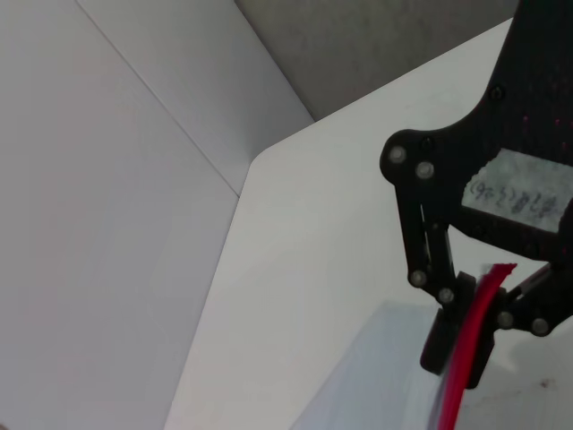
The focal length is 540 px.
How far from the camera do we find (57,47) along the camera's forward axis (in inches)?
10.81

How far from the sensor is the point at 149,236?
0.982 ft

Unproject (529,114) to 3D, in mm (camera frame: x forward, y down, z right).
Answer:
(72, -14, 33)

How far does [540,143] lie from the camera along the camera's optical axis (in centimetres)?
7.2

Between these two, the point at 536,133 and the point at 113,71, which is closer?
the point at 536,133

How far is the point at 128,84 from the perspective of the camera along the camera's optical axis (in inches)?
12.34

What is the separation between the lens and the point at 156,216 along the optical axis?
12.13 inches

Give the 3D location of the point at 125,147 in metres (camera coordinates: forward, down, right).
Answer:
(0.300, -0.038, -0.085)

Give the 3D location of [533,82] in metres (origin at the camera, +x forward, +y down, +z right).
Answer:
(0.071, -0.017, 0.033)

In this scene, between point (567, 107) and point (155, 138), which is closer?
point (567, 107)

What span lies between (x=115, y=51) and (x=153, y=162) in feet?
0.213

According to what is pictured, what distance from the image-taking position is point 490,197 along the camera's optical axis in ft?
0.244

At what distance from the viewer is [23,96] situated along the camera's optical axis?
0.826 feet

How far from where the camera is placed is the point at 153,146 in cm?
32.0

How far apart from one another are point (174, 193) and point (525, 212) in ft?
0.887

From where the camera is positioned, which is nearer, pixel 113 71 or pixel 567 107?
pixel 567 107

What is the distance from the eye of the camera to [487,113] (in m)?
0.074

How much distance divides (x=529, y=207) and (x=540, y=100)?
0.014 meters

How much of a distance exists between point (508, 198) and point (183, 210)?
271 mm

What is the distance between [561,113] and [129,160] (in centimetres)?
25.9

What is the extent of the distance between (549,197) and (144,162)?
10.43 inches
